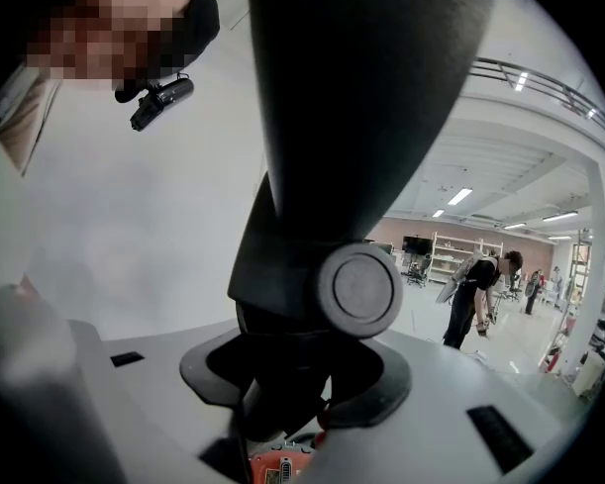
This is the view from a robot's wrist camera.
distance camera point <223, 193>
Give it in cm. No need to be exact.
80 centimetres

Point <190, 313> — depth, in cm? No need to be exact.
69 centimetres

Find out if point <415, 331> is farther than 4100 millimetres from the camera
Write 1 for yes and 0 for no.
0

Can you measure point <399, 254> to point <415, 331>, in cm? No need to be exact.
226 centimetres

